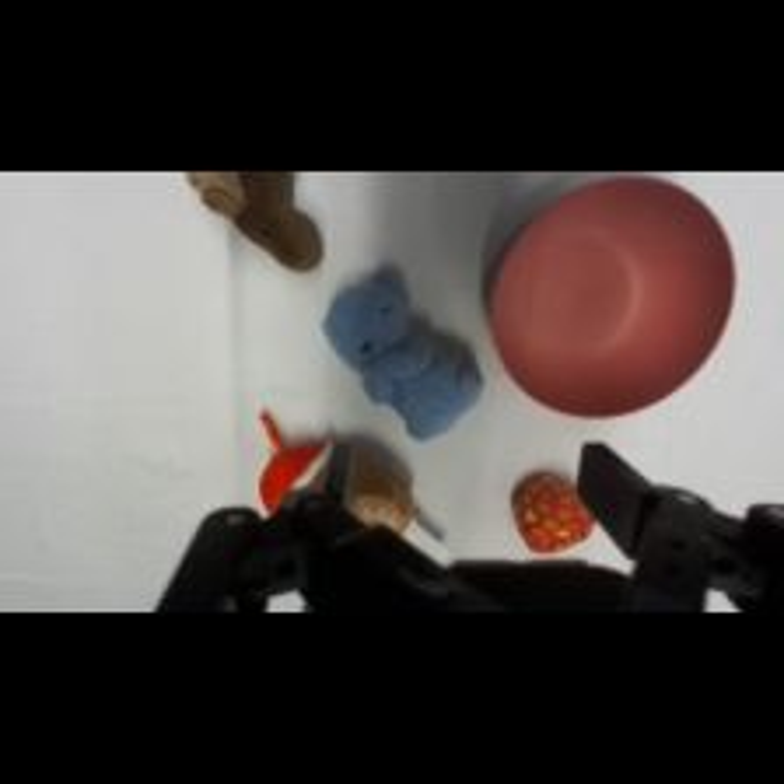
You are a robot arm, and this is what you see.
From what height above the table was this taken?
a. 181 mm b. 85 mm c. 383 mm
c
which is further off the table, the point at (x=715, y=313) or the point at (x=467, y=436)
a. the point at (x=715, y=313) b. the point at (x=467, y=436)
a
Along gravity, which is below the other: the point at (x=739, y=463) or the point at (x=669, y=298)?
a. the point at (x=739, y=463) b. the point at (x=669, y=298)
a
